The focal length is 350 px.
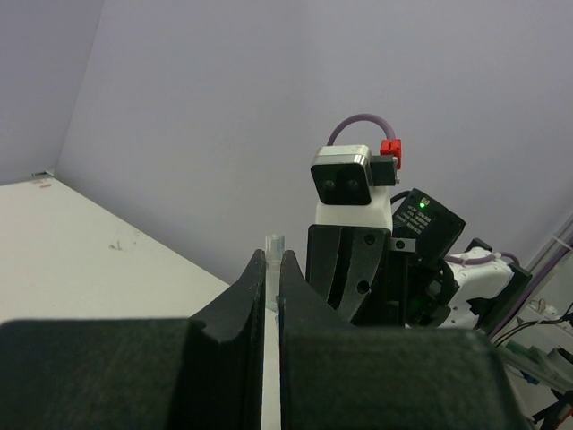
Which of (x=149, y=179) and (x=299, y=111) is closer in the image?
(x=299, y=111)

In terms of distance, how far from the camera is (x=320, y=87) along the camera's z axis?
687 mm

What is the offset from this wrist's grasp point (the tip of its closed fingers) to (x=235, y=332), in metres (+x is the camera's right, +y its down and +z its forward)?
(-0.003, -0.001, -0.079)

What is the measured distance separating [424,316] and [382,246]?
14.8 cm

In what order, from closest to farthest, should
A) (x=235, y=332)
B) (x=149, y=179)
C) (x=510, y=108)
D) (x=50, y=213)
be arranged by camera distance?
(x=235, y=332) → (x=510, y=108) → (x=50, y=213) → (x=149, y=179)

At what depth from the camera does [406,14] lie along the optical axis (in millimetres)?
625

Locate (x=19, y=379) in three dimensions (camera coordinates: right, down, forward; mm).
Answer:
(-25, 15, 31)

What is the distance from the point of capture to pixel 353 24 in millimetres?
647

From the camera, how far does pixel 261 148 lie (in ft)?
2.43

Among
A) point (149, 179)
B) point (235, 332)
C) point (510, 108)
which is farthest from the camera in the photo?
point (149, 179)

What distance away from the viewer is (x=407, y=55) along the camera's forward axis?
64.1cm

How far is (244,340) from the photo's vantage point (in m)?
0.07

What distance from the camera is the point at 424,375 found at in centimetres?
3.2

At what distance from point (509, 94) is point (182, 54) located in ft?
2.11

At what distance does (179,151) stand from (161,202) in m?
0.13

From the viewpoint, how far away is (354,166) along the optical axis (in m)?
0.24

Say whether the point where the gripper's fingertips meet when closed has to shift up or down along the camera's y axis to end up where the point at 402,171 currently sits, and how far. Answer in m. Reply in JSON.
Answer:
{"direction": "up", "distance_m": 0.116}

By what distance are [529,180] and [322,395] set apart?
765 millimetres

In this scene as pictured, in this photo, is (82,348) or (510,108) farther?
(510,108)

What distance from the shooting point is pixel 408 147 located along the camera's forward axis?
0.68m

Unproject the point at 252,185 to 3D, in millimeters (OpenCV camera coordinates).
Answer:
(-86, -70, 765)

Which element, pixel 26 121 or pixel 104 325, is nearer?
pixel 104 325

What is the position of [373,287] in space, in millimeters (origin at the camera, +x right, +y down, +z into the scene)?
(54, 45, 229)

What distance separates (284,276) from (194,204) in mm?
725

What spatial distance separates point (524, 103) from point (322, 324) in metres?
0.72

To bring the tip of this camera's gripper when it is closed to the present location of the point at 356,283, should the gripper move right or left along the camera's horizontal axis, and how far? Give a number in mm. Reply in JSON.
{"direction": "right", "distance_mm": 49}

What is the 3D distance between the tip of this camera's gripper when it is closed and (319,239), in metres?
0.10
